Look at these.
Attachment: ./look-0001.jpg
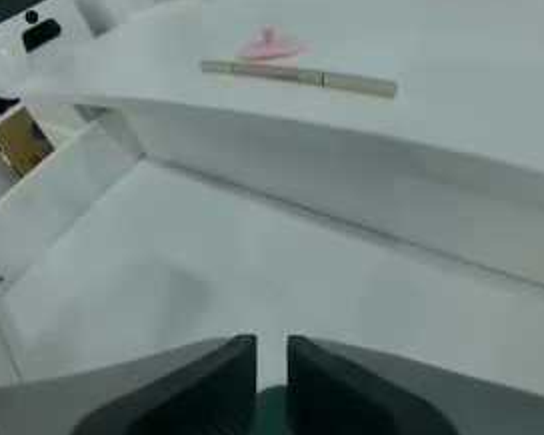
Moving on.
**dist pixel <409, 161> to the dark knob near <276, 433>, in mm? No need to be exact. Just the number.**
167

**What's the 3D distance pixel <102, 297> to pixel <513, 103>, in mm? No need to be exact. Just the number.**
342

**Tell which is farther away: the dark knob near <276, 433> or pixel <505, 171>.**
dark knob near <276, 433>

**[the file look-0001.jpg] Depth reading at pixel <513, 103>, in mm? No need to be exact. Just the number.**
118

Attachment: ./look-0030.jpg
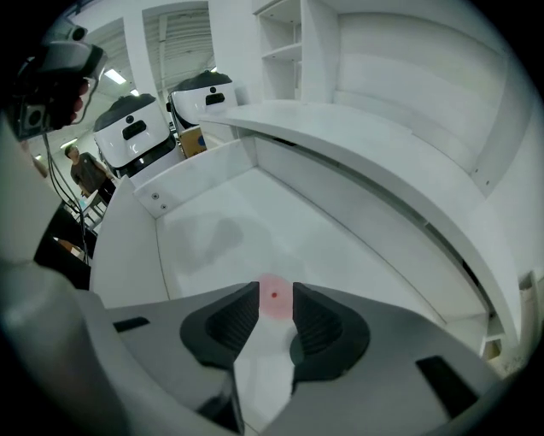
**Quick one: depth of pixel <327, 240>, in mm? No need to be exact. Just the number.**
191

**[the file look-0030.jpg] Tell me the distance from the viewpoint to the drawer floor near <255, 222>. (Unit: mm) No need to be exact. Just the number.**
218

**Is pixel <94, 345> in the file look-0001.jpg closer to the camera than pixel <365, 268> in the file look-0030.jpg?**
no

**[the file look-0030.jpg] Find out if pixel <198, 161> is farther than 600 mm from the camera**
no

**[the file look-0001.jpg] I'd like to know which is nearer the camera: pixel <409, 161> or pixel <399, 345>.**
pixel <409, 161>

